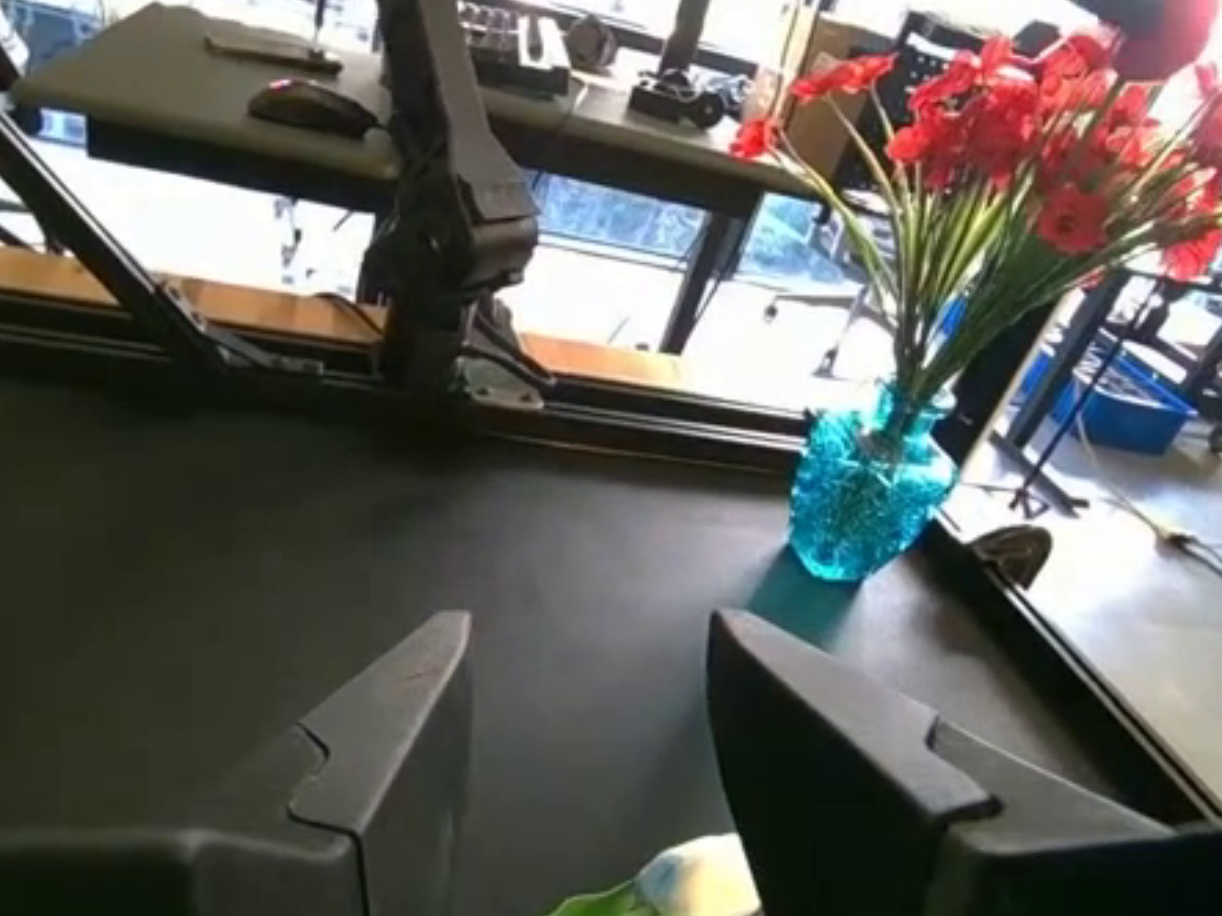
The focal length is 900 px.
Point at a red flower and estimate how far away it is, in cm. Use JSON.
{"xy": [1074, 213], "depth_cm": 39.9}
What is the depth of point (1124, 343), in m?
3.560
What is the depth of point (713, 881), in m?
0.315
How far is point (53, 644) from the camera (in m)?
0.369
